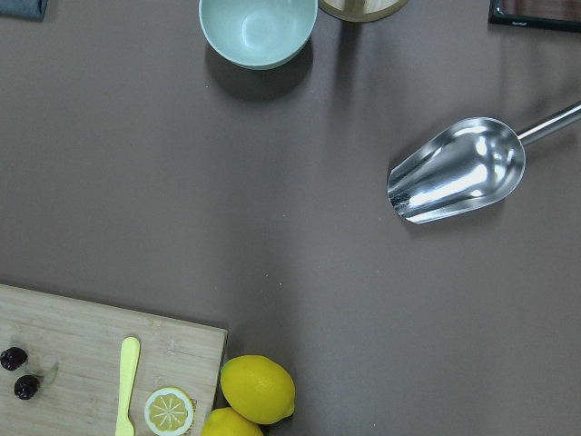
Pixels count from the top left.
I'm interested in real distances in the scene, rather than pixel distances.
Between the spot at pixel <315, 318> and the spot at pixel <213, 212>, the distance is eighteen centimetres.
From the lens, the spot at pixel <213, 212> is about fifty-two centimetres away.
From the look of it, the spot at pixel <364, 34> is fifty-two centimetres from the camera.
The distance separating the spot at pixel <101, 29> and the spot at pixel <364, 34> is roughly thirty-four centimetres.
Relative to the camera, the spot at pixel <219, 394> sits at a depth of fifty-one centimetres.
